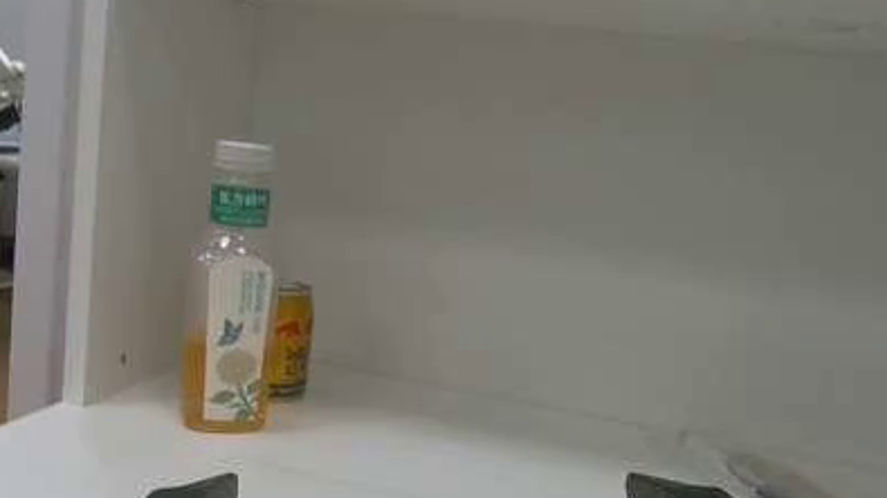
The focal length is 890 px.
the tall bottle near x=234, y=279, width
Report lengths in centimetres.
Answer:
Approx. 5.7 cm.
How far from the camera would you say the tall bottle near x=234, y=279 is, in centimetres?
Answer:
Approx. 60.3 cm.
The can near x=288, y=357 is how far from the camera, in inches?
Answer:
Approx. 27.6 in.
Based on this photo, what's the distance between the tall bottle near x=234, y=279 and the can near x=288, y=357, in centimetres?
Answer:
Approx. 12.0 cm.
